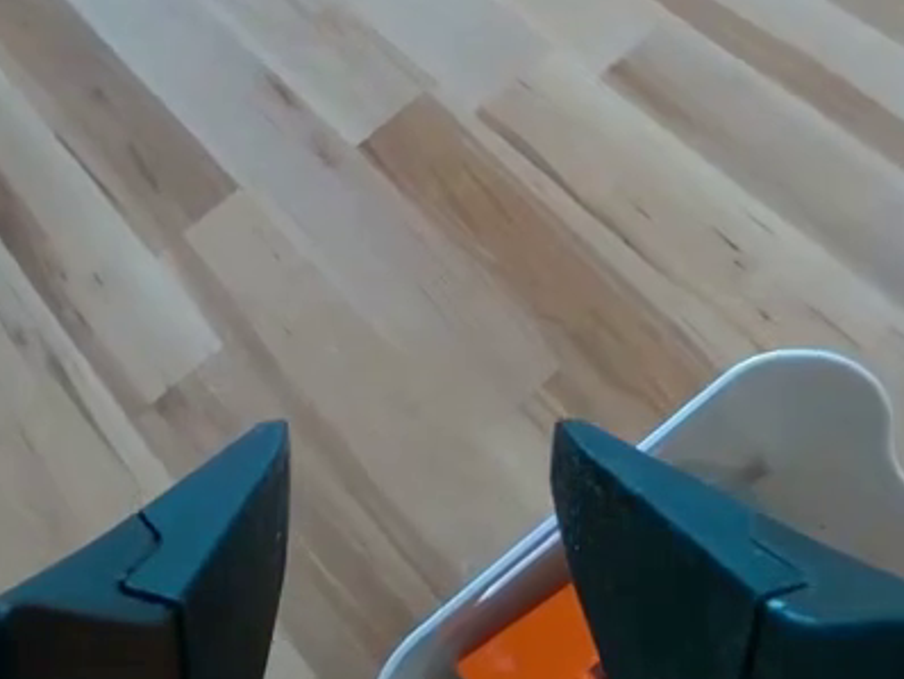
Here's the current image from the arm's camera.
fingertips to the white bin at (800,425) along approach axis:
7.2 cm.
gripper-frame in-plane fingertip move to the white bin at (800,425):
Right: 10.2 cm, down: 3.5 cm.
